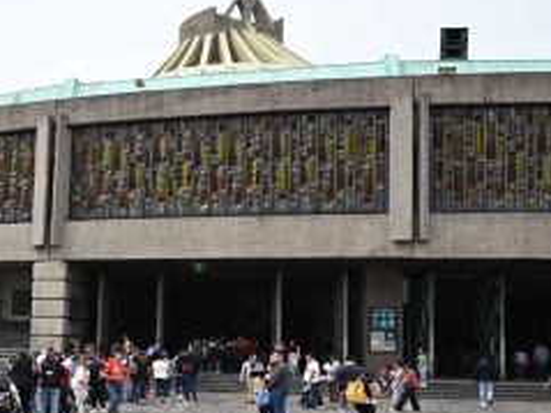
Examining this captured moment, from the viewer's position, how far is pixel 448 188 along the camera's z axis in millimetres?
32400

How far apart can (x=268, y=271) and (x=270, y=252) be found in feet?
15.3

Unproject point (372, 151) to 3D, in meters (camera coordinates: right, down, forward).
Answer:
(3.01, -1.73, 32.76)

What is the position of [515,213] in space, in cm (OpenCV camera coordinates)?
(721, 24, 3203)

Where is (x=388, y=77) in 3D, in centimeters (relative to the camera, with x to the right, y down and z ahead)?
(348, -403, 3268)

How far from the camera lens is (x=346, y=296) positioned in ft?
116

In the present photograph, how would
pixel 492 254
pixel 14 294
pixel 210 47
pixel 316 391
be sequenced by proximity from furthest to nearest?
pixel 210 47
pixel 14 294
pixel 492 254
pixel 316 391

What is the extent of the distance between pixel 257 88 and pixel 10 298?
13.2 metres

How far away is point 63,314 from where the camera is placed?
33.6m

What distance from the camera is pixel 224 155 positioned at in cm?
3346

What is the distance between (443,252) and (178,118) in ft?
31.7

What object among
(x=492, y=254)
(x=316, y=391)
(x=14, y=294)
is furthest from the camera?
(x=14, y=294)

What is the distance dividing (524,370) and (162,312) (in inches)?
514

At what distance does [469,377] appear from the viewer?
121ft

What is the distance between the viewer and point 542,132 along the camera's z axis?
3266 cm

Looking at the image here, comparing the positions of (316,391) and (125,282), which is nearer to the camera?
(316,391)

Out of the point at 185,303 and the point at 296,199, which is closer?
the point at 296,199

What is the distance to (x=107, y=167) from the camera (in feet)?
113

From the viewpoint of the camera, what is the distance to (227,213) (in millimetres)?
33062

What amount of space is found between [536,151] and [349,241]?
6.32m

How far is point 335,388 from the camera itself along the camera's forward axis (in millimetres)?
27999

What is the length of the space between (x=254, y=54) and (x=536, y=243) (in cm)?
2061
